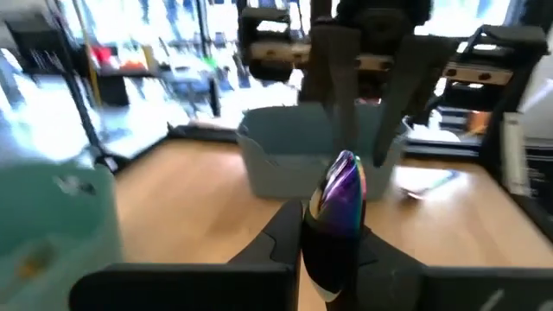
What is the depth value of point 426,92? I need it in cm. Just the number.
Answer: 17.1
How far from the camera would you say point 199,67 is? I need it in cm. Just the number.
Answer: 221.7
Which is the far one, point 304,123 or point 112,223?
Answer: point 304,123
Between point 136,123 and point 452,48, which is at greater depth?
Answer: point 136,123
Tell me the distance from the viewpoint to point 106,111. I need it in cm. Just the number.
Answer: 338.6
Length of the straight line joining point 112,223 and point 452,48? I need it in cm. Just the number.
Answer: 36.5
